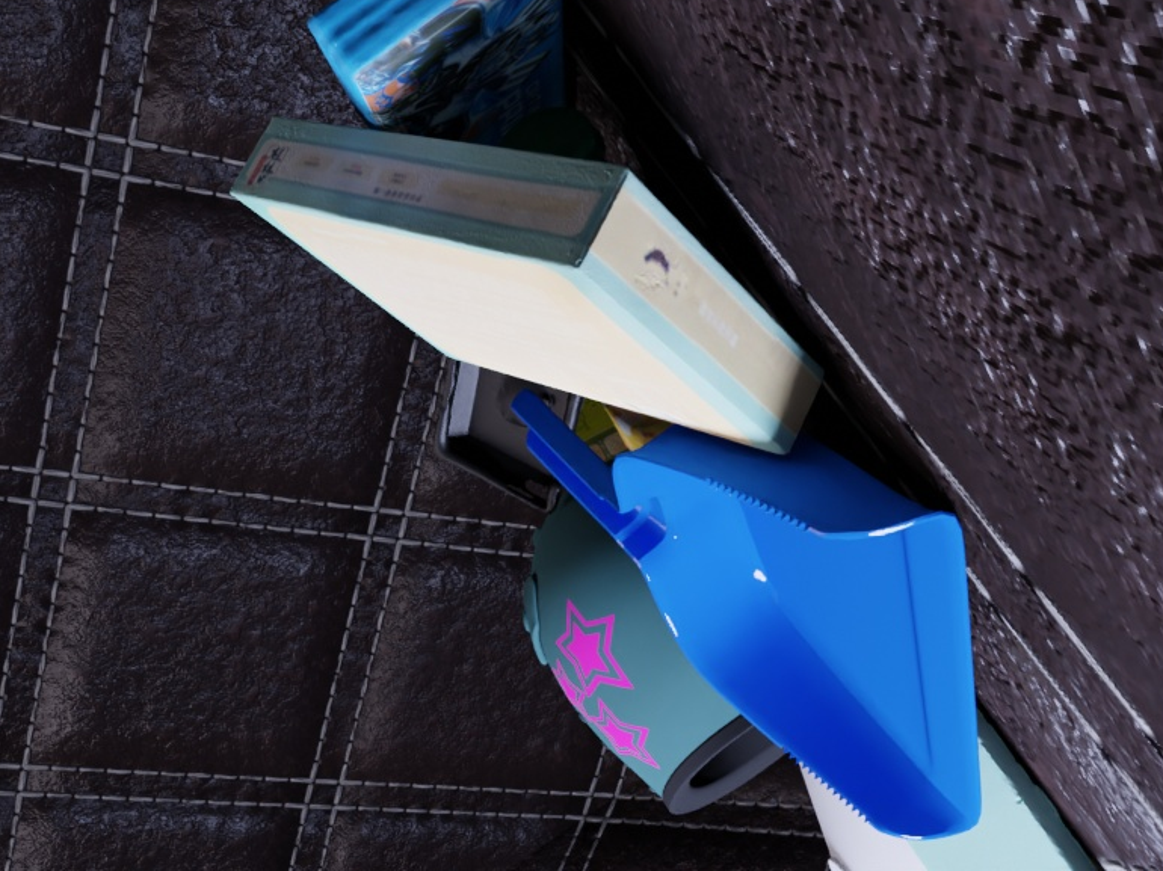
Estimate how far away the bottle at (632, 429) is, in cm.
64.1
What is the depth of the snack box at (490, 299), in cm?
52.3
